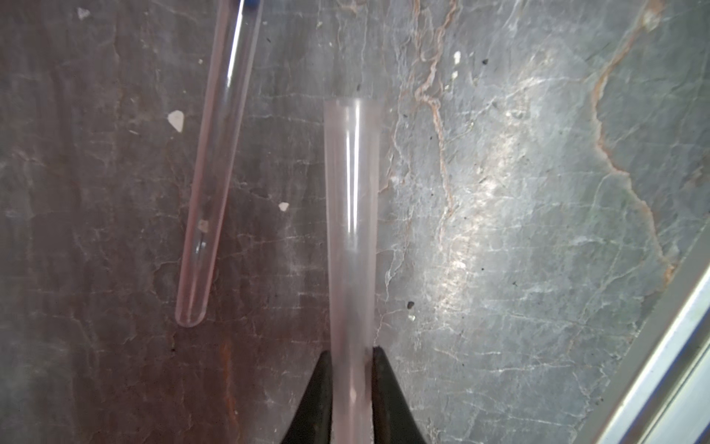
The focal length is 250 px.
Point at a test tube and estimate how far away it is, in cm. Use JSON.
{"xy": [245, 28], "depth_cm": 10.8}
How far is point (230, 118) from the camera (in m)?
0.116
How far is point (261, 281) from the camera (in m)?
0.131
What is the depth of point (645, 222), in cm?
10.5
